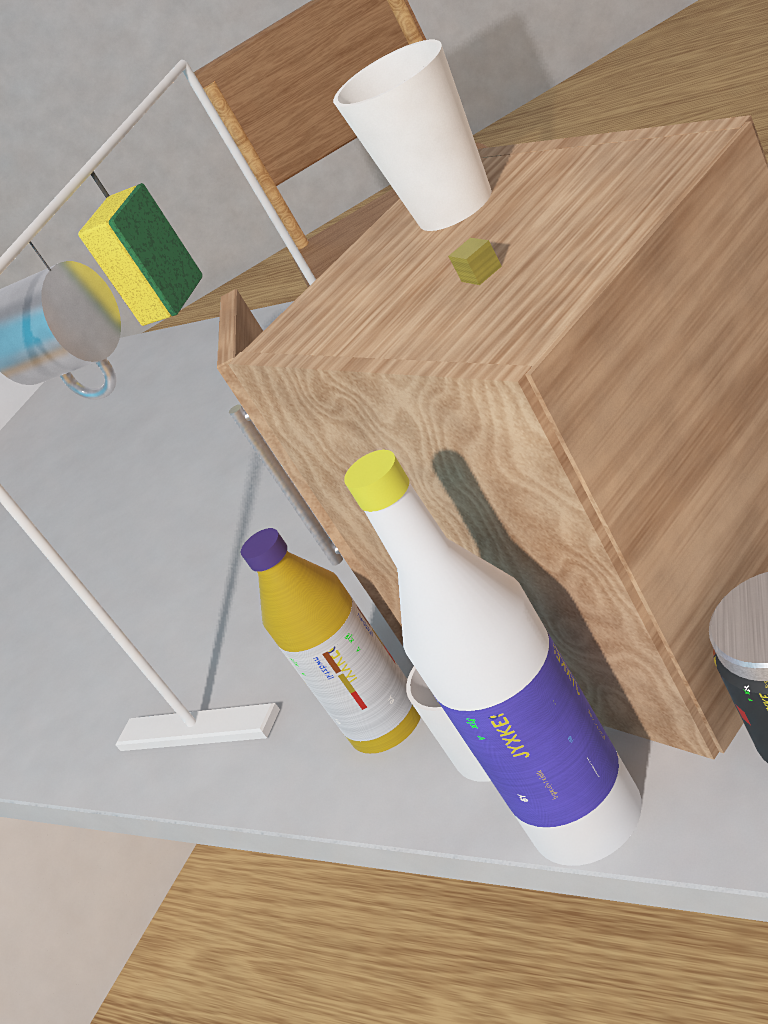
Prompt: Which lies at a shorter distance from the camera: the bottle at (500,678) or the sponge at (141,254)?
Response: The bottle.

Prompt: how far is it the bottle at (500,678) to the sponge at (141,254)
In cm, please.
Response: 53.9 cm.

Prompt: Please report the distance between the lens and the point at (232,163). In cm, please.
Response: 386.6 cm.

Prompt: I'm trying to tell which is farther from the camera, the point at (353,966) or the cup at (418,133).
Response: The point at (353,966).

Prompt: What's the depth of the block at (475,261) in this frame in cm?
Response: 76.5 cm.

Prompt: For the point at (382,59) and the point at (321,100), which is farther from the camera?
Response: The point at (321,100).

